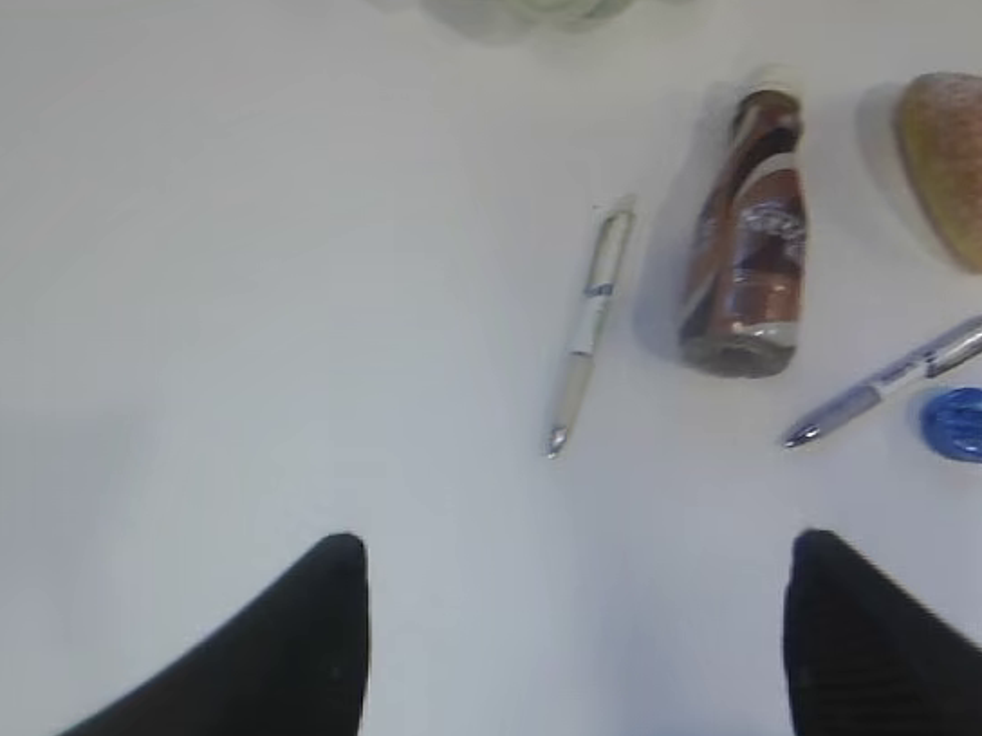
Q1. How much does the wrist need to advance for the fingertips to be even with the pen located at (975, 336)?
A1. ~35.0 centimeters

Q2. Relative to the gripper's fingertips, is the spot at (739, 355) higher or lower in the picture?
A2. higher

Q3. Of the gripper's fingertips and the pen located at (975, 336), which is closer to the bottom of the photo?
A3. the gripper's fingertips

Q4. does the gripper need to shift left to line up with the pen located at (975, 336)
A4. no

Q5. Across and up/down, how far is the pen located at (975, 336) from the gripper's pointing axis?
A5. right 21.7 centimeters, down 8.6 centimeters

